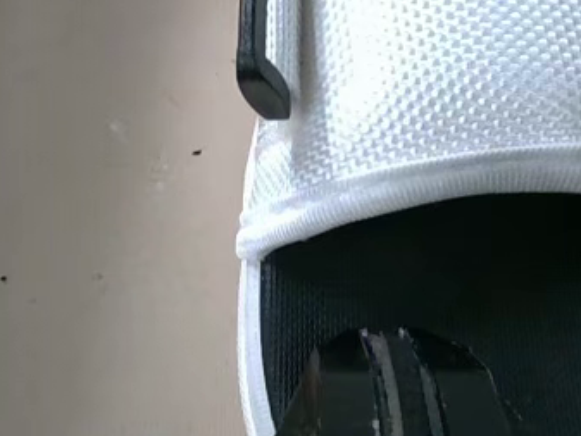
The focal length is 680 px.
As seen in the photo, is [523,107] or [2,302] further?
[2,302]

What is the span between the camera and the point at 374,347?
2.98 inches

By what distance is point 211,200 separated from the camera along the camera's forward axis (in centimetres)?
14.2

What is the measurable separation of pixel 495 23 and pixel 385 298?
0.043m

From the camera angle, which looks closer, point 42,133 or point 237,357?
point 237,357

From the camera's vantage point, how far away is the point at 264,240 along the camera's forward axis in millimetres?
104

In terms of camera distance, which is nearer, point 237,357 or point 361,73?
point 361,73

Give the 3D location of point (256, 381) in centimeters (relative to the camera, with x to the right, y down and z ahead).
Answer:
(-0.5, 2.6, 10.5)

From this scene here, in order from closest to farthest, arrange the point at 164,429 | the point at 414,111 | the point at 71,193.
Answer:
the point at 414,111, the point at 164,429, the point at 71,193

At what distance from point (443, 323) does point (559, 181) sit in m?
0.026

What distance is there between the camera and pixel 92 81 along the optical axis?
0.522 ft

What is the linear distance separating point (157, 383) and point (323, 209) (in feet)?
0.162

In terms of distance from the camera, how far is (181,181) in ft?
0.477

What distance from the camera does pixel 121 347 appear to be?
0.124 metres

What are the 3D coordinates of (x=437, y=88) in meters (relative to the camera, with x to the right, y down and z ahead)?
(0.020, -0.017, 0.093)

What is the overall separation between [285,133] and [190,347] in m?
0.046

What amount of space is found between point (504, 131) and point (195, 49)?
0.311 feet

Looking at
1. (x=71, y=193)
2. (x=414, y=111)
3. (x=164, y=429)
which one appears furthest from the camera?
(x=71, y=193)

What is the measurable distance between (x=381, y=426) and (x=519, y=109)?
5.1 centimetres

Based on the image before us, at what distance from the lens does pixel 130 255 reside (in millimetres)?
135

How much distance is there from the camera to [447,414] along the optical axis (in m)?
0.065

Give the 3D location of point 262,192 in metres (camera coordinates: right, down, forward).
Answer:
(-0.004, -0.004, 0.106)

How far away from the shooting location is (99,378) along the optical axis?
121mm
